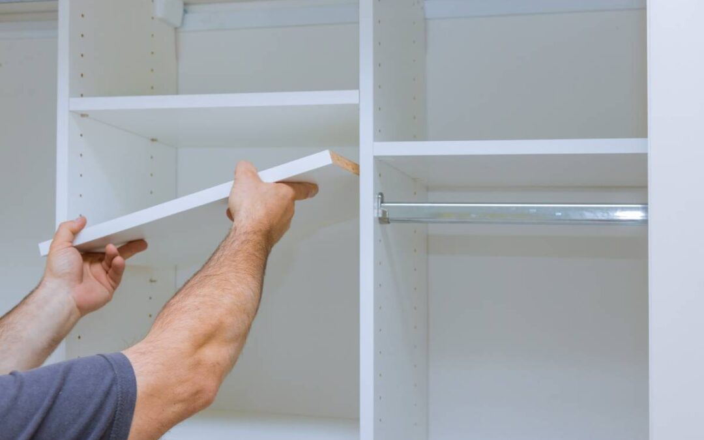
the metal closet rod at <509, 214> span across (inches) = 1.0
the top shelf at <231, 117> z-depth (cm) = 170.2
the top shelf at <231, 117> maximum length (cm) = 42.5
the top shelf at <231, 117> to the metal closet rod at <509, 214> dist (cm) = 43.5
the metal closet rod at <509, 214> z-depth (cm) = 159.9
